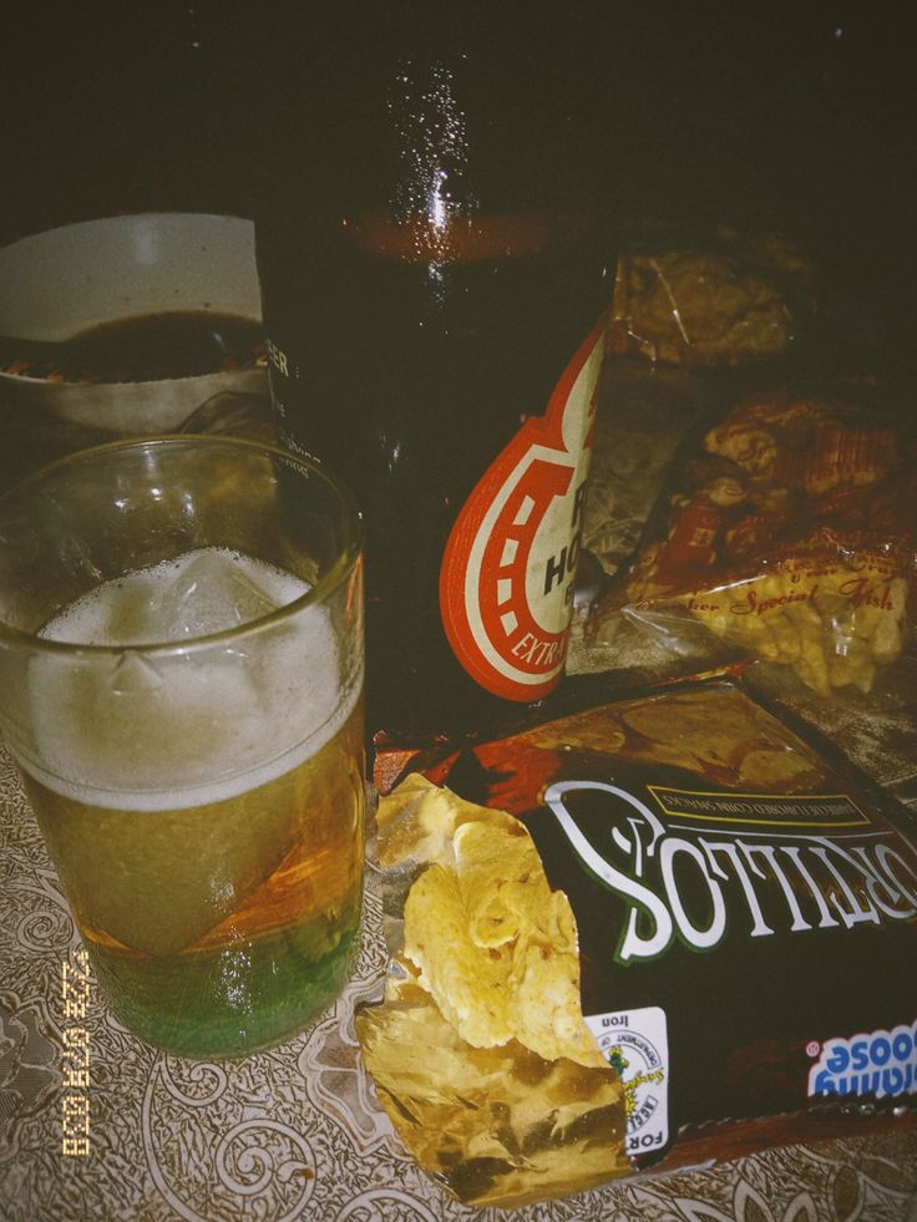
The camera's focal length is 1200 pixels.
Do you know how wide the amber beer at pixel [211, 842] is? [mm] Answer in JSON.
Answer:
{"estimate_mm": 60}
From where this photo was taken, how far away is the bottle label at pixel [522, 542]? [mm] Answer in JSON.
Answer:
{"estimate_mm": 286}
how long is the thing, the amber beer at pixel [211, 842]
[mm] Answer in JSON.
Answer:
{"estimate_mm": 95}
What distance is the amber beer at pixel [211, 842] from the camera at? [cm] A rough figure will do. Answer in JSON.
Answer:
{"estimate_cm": 22}
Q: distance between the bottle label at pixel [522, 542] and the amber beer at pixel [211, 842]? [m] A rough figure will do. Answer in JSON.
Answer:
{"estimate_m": 0.11}
